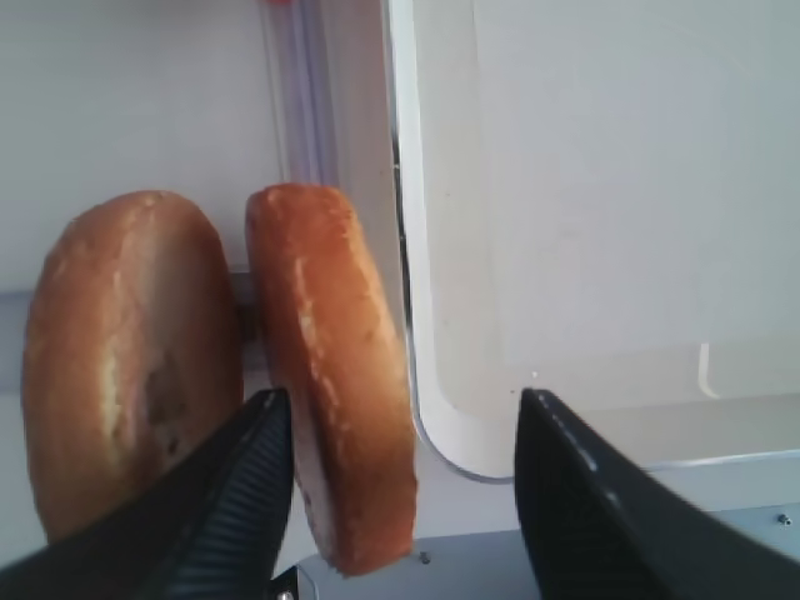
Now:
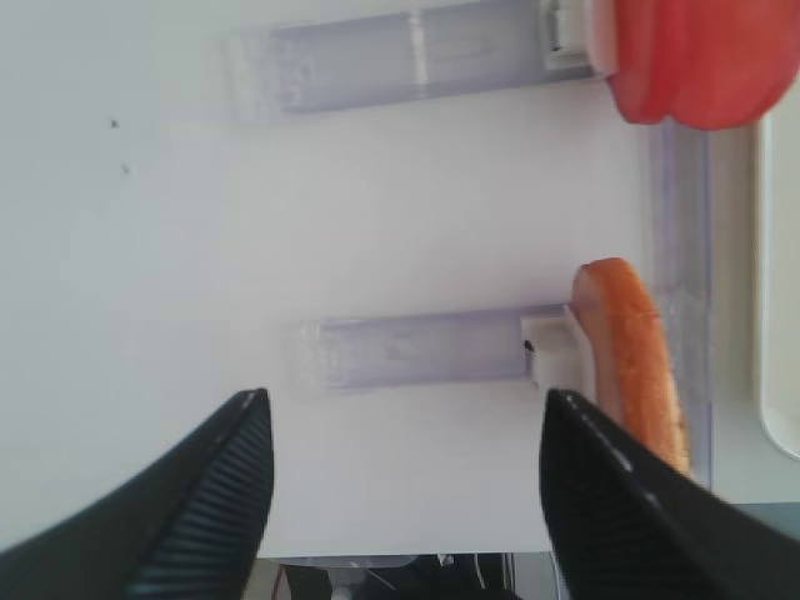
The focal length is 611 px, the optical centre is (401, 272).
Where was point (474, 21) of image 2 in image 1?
out of view
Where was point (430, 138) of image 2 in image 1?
out of view
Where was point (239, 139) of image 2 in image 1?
out of view
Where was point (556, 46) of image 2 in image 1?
out of view
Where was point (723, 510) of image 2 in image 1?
on the gripper
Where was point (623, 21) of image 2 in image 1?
out of view
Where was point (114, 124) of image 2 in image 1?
out of view
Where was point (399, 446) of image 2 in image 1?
out of view
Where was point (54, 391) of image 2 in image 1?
out of view
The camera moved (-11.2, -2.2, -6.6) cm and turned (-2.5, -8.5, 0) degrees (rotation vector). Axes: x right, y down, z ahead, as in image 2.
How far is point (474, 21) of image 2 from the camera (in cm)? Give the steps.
Match in image 1: out of view, so can't triangulate
Estimated depth ~ 24.9 cm
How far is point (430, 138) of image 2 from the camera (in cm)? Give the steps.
Match in image 1: out of view, so can't triangulate
Estimated depth ~ 26.2 cm
